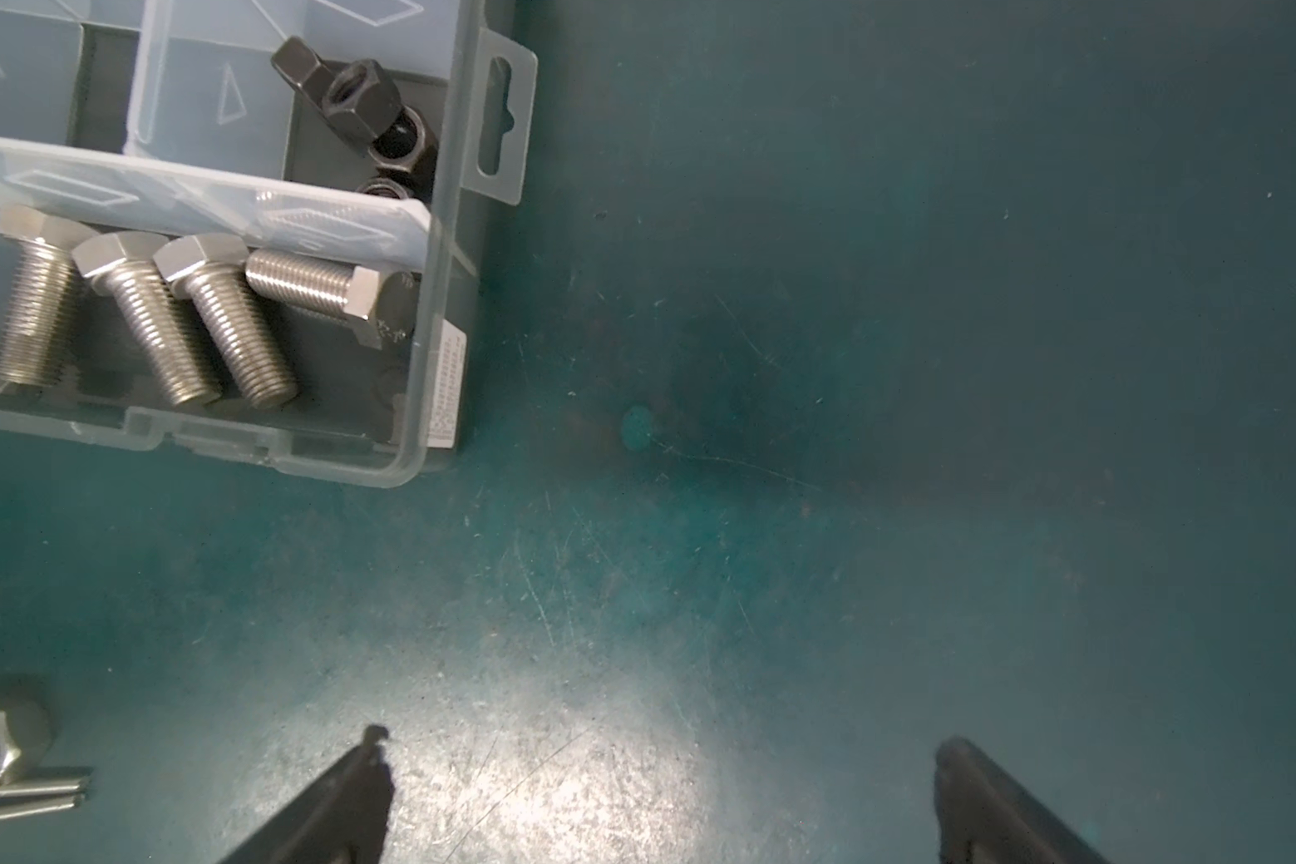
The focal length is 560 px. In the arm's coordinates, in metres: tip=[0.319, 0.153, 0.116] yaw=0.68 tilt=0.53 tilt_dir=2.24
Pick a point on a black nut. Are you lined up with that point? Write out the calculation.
Black nut: pixel (362, 104)
Spot straight below the gripper: (651, 627)
Gap right in the image ≈ -0.089 m
Gap up in the image ≈ 0.158 m
Image right, in the arm's axes = (cos(yaw), sin(yaw)) = (cos(0.68), sin(0.68)) = (0.778, 0.629)
Image up, in the arm's axes = (-sin(yaw), cos(yaw)) = (-0.629, 0.778)
Move = gap right × image right + gap up × image up = -0.089 × (0.778, 0.629) + 0.158 × (-0.629, 0.778) = (-0.169, 0.067) m
Target = tip + move = (0.319, 0.153) + (-0.169, 0.067) = (0.150, 0.220) m
Length of the move = √((-0.169)² + 0.067²) = 0.182 m
Lined up (within 0.02 m)? 0.182 ≥ 0.02, so no
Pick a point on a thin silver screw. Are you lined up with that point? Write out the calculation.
Thin silver screw: pixel (40, 318)
Spot straight below the gripper: (651, 627)
Gap right in the image ≈ -0.188 m
Gap up in the image ≈ 0.095 m
Image right, in the arm's axes = (cos(yaw), sin(yaw)) = (cos(0.68), sin(0.68)) = (0.778, 0.629)
Image up, in the arm's axes = (-sin(yaw), cos(yaw)) = (-0.629, 0.778)
Move = gap right × image right + gap up × image up = -0.188 × (0.778, 0.629) + 0.095 × (-0.629, 0.778) = (-0.206, -0.044) m
Target = tip + move = (0.319, 0.153) + (-0.206, -0.044) = (0.113, 0.109) m
Length of the move = √((-0.206)² + (-0.044)²) = 0.211 m
Lined up (within 0.02 m)? 0.211 ≥ 0.02, so no
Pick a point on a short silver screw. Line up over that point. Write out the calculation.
Short silver screw: pixel (200, 263)
Spot straight below the gripper: (651, 627)
Gap right in the image ≈ -0.136 m
Gap up in the image ≈ 0.110 m
Image right, in the arm's axes = (cos(yaw), sin(yaw)) = (cos(0.68), sin(0.68)) = (0.778, 0.629)
Image up, in the arm's axes = (-sin(yaw), cos(yaw)) = (-0.629, 0.778)
Move = gap right × image right + gap up × image up = -0.136 × (0.778, 0.629) + 0.110 × (-0.629, 0.778) = (-0.175, 0.000) m
Target = tip + move = (0.319, 0.153) + (-0.175, 0.000) = (0.144, 0.153) m
Length of the move = √((-0.175)² + 0.000²) = 0.175 m
Already lined up (within 0.02 m)? 0.175 ≥ 0.02, so no
